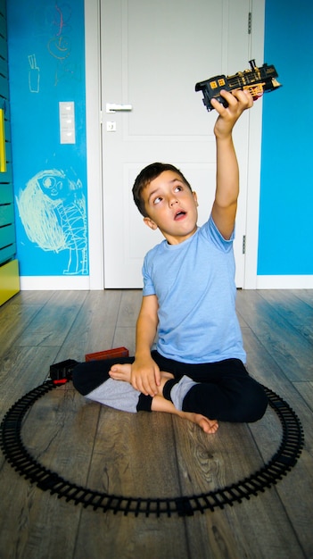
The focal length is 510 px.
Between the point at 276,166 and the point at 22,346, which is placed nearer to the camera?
the point at 22,346

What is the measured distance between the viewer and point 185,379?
1.31 m

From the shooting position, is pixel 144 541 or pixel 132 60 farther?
pixel 132 60

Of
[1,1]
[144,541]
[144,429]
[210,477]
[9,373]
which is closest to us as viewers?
[144,541]

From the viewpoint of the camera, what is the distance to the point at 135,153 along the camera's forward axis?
9.53 ft

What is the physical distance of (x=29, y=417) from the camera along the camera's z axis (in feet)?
4.48

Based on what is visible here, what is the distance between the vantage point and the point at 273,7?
9.07ft

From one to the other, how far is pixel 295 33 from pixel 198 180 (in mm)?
951

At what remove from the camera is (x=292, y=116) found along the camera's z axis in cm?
288

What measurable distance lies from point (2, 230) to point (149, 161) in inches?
35.9

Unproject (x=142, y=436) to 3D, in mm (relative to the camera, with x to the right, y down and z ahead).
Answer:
(-36, 390, 1265)

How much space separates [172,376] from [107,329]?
0.88 meters

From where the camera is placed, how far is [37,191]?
293cm

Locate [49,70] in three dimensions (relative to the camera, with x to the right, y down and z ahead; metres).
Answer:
(-0.59, -1.16, 2.81)

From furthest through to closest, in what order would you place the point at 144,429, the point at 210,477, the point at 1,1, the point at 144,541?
the point at 1,1
the point at 144,429
the point at 210,477
the point at 144,541

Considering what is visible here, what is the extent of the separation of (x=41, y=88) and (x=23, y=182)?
528 mm

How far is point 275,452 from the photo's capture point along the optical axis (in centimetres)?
118

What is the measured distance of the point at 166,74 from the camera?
2826 millimetres

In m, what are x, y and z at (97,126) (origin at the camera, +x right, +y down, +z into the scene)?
(-0.33, -0.86, 2.86)

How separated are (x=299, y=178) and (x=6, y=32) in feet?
5.98

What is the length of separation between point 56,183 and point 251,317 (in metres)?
1.36

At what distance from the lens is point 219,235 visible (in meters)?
1.29

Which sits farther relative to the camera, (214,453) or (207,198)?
(207,198)
